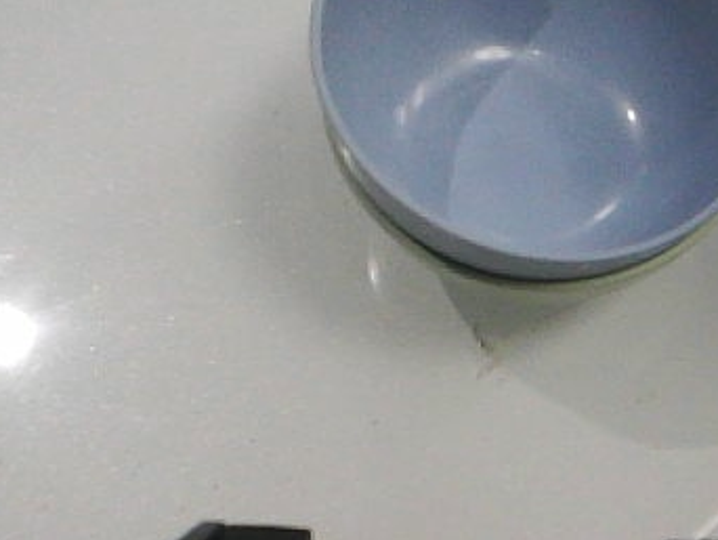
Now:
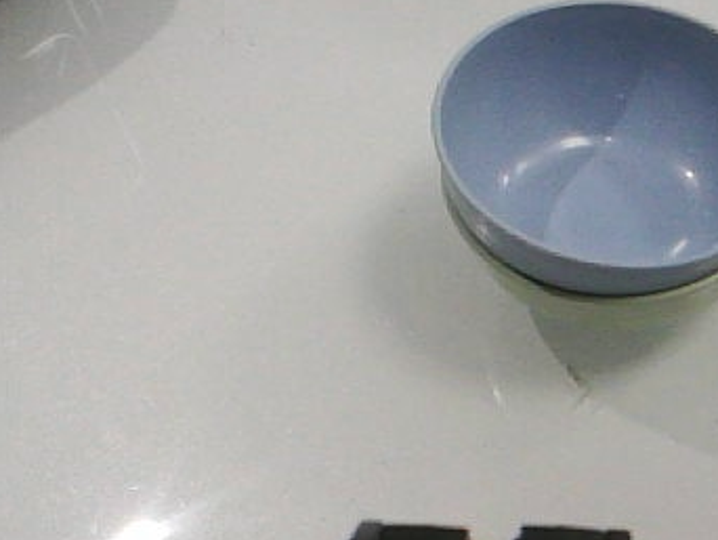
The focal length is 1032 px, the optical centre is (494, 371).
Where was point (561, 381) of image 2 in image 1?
[465, 346]
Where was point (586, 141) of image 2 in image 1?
[504, 51]
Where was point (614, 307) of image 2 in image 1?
[532, 291]
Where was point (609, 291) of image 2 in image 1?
[528, 274]
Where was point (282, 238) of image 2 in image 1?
[128, 141]
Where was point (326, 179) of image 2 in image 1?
[183, 64]
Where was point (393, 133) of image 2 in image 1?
[268, 6]
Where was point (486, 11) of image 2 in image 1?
out of view
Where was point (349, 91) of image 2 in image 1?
out of view
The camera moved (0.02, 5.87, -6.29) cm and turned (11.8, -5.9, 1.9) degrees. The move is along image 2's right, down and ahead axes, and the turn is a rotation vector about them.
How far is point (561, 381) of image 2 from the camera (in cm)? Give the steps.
In image 1: (465, 346)
Lens distortion: small
Without the rotation = (465, 346) rotated by (-11.8, 5.9, -1.9) degrees = (575, 560)
Shift in y = 560 − 381 = 179 px
Pixels from centre = 560 − 371 = 189 px
Depth = (focal length × move down − pixels from centre × move ahead) ÷ shift = (1032 × 5.87 − 189 × (-6.29)) ÷ 179 = (6057.84 − (-1188.81)) ÷ 179 = 7246.65 ÷ 179 = 40.5 cm
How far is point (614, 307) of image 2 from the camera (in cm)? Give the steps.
In image 1: (532, 291)
Lens distortion: small
Without the rotation = (532, 291) rotated by (-11.8, 5.9, -1.9) degrees = (641, 502)
Shift in y = 502 − 307 = 195 px
Pixels from centre = 502 − 371 = 131 px
Depth = (focal length × move down − pixels from centre × move ahead) ÷ shift = (1032 × 5.87 − 131 × (-6.29)) ÷ 195 = (6057.84 − (-823.99)) ÷ 195 = 6881.83 ÷ 195 = 35.3 cm
